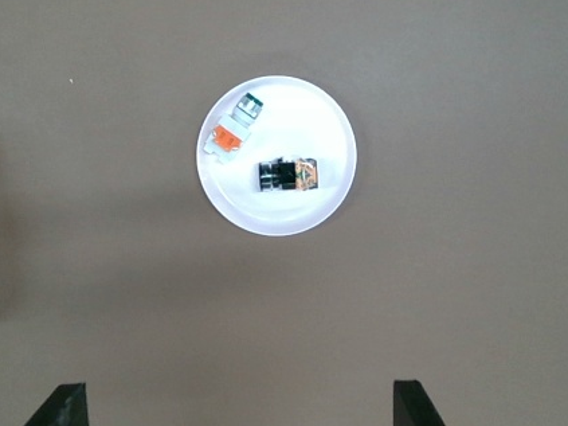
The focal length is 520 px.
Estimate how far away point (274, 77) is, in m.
0.591
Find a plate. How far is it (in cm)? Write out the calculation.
Pixel: (302, 122)
Edge pixels: (220, 99), (332, 211)
Size in the image = sqrt((332 - 220)^2 + (211 - 99)^2) = 158 px
Actual size ≈ 18.4 cm
Depth = focal length * actual size / size in the image = 520 * 18.4 / 158 = 60.6 cm
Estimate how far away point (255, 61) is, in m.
0.604
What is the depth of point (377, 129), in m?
0.611
